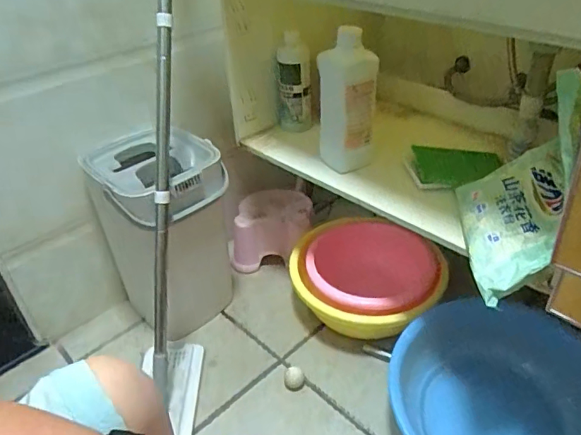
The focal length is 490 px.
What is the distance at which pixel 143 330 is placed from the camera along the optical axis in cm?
109.4

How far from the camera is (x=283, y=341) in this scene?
105.1 centimetres

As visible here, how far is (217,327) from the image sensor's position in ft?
3.513

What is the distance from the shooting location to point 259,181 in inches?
47.34

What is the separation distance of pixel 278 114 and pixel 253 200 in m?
0.273

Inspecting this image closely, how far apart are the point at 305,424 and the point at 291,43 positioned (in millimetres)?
704

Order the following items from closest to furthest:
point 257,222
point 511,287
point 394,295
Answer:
point 511,287
point 394,295
point 257,222

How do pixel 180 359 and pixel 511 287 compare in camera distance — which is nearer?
pixel 511 287

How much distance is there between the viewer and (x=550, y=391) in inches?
31.57

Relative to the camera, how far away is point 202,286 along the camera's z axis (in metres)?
1.104

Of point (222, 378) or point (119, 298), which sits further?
point (119, 298)

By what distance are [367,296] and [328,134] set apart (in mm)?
335

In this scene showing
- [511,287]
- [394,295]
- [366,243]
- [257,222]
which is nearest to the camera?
[511,287]

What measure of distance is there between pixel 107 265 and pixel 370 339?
0.571 meters

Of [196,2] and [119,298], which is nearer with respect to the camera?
[196,2]

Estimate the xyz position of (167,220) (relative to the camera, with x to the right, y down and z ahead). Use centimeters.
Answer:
(-20.8, 0.6, 83.0)

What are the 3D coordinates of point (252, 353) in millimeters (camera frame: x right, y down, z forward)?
(-80, 288, 1030)

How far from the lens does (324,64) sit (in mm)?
818

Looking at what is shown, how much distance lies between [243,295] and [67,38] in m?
0.625

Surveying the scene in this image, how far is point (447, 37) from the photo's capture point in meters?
1.009

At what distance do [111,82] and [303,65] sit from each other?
36.1cm

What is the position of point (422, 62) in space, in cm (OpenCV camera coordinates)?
(28.8, -33.8, 105.4)

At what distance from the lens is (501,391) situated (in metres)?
0.829
